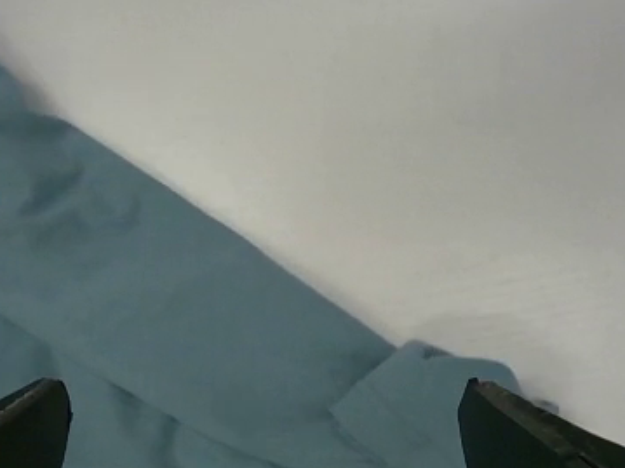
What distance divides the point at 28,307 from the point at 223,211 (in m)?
0.124

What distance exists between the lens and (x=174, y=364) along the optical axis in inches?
14.54

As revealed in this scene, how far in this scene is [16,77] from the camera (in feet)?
1.379

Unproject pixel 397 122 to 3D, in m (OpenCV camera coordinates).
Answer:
(0.046, -0.061, 0.391)

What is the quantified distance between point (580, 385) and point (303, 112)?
0.207 meters

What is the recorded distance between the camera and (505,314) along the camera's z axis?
0.362 meters

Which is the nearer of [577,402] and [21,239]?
[577,402]

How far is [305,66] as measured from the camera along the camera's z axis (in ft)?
1.322

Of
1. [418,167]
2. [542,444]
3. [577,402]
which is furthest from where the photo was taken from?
[418,167]

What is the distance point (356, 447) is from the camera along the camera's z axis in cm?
34.6

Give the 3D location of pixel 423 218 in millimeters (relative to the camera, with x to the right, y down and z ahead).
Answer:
(59, -8, 377)

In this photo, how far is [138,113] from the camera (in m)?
0.407

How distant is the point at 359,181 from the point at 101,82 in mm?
167

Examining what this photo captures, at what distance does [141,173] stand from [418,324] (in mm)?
177

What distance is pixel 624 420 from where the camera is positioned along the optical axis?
0.345m

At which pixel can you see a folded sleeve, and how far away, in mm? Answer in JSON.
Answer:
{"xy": [232, 460], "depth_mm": 356}

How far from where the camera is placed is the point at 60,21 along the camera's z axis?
1.397 ft

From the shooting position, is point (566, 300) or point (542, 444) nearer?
point (542, 444)
